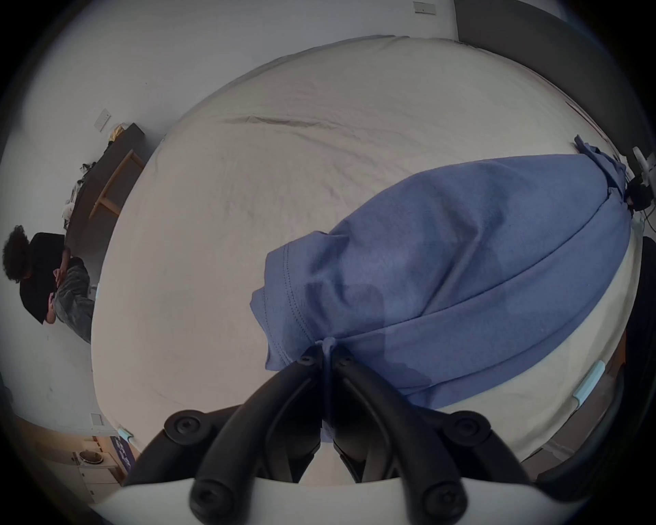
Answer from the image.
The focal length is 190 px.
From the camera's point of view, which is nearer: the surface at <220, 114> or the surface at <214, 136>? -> surface at <214, 136>
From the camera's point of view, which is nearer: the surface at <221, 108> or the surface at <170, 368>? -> surface at <170, 368>
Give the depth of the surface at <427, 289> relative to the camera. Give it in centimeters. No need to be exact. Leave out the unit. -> 10
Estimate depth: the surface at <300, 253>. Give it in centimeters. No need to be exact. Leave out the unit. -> 12
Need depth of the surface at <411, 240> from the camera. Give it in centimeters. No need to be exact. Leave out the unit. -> 11
